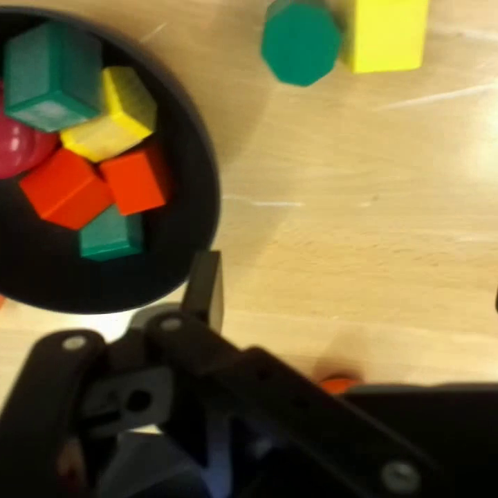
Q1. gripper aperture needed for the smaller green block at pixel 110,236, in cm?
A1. roughly 3.7 centimetres

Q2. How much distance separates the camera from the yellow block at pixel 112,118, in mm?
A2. roughly 262 millimetres

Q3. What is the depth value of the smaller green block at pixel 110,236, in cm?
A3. roughly 31.1 centimetres

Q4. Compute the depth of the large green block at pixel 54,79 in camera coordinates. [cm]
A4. roughly 23.6 centimetres

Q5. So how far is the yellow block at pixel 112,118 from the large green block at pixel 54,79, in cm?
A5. roughly 3.4 centimetres

